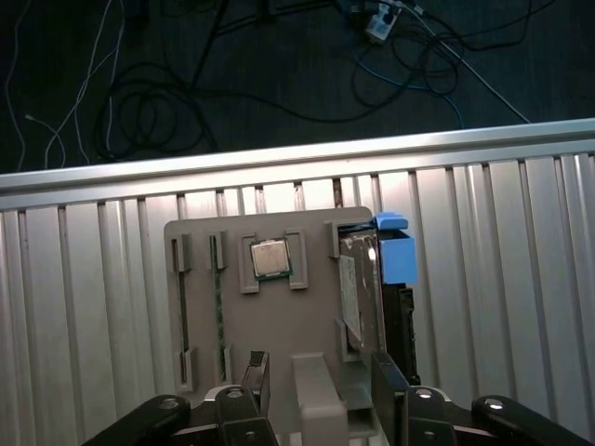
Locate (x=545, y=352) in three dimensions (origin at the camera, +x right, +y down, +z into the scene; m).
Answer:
(0.259, 0.131, 0.379)

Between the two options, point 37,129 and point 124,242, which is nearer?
point 124,242

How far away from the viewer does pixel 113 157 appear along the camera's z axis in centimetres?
121.6

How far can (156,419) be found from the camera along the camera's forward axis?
0.10 metres

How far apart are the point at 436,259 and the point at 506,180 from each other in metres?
0.11

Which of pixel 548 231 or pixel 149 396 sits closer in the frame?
pixel 149 396

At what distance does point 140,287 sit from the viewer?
0.37 metres

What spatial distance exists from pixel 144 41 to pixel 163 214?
1135 millimetres

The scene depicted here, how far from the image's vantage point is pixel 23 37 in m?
1.24

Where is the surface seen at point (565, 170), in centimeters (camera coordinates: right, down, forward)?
(28.7, -6.1, 38.9)

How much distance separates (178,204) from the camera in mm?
373

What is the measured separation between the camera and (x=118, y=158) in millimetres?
1217

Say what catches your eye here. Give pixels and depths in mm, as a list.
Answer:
- disk (372, 293): 227 mm
- processor chip (269, 259): 352 mm
- grey holder tray (200, 287): 360 mm

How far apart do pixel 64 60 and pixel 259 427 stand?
4.972ft

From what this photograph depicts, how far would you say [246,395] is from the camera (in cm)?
10.8

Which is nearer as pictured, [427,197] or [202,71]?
[427,197]

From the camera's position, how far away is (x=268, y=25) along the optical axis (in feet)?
4.10

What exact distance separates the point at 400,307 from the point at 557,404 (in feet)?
0.97
